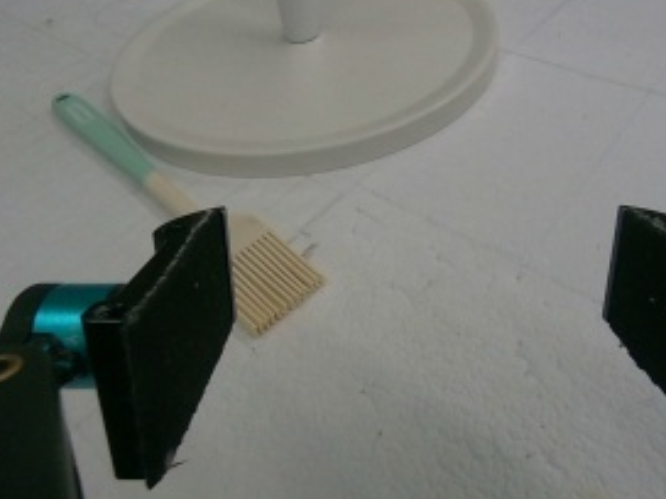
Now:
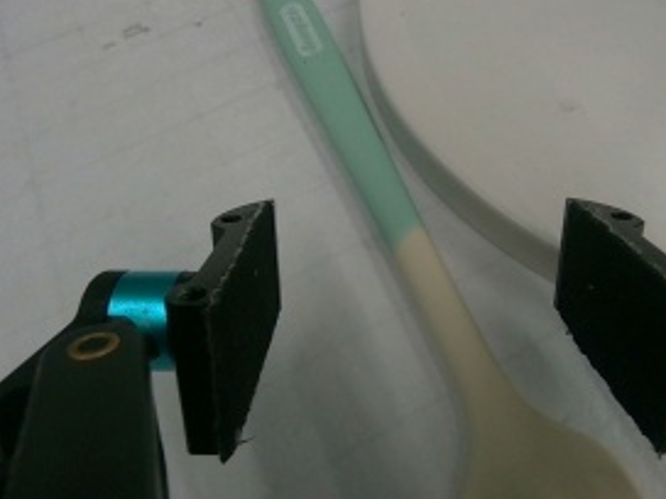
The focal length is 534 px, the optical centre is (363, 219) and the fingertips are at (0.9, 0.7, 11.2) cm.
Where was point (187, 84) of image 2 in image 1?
[15, 159]
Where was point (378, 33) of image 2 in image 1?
[124, 102]
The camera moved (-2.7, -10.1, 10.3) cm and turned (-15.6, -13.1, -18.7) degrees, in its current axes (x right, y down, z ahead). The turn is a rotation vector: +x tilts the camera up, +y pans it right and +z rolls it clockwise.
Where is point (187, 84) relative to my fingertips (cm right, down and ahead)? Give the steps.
Same point in image 1: (15, 159)
Lens distortion: small
With the camera's turn undone = (15, 159) rotated by (15.6, 13.1, 18.7) degrees = (203, -70)
Parallax in y = -70 − 84 = -154 px
Pixels from centre = -70 − 219 = -289 px
Depth = (focal length × move down − pixels from centre × move ahead) / parallax = (534 × (-10.1) − (-289) × 10.3) / (-154) = (-5393.4 − (-2976.7)) / (-154) = -2416.7 / (-154) = 15.7 cm
Right of the camera = (x − centre x) × depth / focal length = (187 − 363) × 15.7 / 534 = -5.2 cm
Down from the camera = (y − centre y) × depth / focal length = (84 − 219) × 15.7 / 534 = -4.0 cm
Offset = (right, down, depth) − fingertips = (-5.2, -4.0, 15.7) − (0.9, 0.7, 11.2) = (-6.1, -4.7, 4.5) cm
If I closed now, would that point be between the fingertips? no
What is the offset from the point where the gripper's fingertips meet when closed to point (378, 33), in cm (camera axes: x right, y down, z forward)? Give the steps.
Same point in image 1: (124, 102)
Lens distortion: small
With the camera's turn undone = (124, 102) rotated by (15.6, 13.1, 18.7) degrees = (314, -106)
Parallax in y = -106 − 33 = -139 px
Pixels from centre = -106 − 219 = -325 px
Depth = (focal length × move down − pixels from centre × move ahead) / parallax = (534 × (-10.1) − (-325) × 10.3) / (-139) = (-5393.4 − (-3347.5)) / (-139) = -2045.9 / (-139) = 14.7 cm
Right of the camera = (x − centre x) × depth / focal length = (378 − 363) × 14.7 / 534 = 0.4 cm
Down from the camera = (y − centre y) × depth / focal length = (33 − 219) × 14.7 / 534 = -5.1 cm
Offset = (right, down, depth) − fingertips = (0.4, -5.1, 14.7) − (0.9, 0.7, 11.2) = (-0.5, -5.8, 3.5) cm
If I closed now, would that point be between the fingertips? no
